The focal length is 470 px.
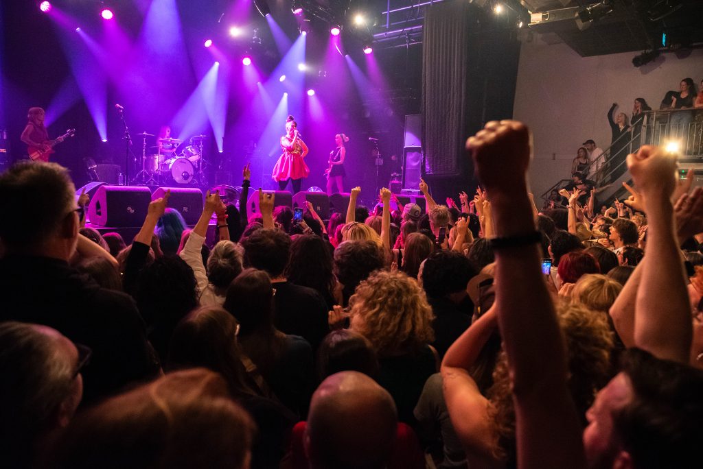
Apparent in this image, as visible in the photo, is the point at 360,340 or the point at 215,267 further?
the point at 215,267

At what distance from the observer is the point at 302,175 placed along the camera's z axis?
36.4 ft

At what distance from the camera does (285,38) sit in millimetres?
13406

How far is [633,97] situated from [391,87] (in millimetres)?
6301

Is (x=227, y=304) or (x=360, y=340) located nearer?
(x=360, y=340)

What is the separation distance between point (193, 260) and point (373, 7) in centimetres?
1119

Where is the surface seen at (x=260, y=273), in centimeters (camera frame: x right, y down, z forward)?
(-36, 16, 188)

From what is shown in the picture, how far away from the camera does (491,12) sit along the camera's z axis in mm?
10453

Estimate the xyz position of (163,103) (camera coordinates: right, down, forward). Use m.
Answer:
(-4.77, -3.33, 11.94)

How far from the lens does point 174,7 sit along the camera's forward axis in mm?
11469

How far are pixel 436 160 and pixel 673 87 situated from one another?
19.9 feet

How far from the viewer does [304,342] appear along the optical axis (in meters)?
1.92

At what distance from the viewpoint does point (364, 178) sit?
14.9 metres

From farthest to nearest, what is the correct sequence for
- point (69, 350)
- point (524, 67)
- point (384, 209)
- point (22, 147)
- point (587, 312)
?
point (524, 67), point (22, 147), point (384, 209), point (587, 312), point (69, 350)

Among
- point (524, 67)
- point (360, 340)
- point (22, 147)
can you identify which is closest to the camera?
point (360, 340)

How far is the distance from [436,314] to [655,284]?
4.35 feet

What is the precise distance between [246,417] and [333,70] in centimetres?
1460

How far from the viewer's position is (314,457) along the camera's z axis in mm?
1116

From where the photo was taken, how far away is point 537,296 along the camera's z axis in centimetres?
73

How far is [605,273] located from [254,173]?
482 inches

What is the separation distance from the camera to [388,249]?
3.74 m

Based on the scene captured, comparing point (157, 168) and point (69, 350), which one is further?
point (157, 168)

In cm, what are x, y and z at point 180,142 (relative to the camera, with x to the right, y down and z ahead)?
(-417, -224, 1153)
